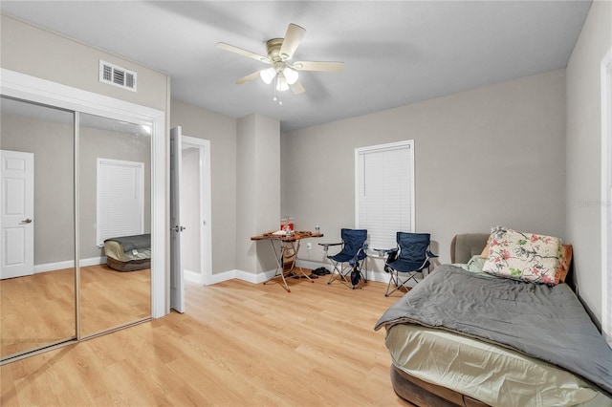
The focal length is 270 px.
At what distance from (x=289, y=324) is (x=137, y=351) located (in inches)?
54.9

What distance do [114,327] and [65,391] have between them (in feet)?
3.11

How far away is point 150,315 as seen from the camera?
120 inches

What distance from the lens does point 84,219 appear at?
8.57ft

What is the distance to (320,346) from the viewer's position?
246 centimetres

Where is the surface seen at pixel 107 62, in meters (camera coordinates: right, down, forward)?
(-1.95, -1.38, 2.69)

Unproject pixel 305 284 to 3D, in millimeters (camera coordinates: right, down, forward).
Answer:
(-8, 1282, 4352)

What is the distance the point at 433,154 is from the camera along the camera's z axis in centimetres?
393

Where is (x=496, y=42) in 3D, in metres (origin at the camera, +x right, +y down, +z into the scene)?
(1.76, -1.48, 2.53)

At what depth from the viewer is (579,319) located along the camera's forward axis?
1791mm

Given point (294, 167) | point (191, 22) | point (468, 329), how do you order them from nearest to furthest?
point (468, 329)
point (191, 22)
point (294, 167)

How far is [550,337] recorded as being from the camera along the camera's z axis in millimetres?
1544

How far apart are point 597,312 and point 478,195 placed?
1899 millimetres

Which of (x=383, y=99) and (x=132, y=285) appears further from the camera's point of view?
(x=383, y=99)

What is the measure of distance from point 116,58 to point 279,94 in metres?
1.84

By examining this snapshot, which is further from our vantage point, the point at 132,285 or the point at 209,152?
the point at 209,152

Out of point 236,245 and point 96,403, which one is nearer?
point 96,403

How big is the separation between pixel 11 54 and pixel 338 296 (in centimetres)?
405

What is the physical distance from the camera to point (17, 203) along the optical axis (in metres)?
2.34

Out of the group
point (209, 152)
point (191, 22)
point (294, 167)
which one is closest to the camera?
point (191, 22)

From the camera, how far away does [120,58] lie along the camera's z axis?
2775 millimetres

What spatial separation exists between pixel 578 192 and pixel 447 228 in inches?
59.0

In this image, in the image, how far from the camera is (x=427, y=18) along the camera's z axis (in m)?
2.20
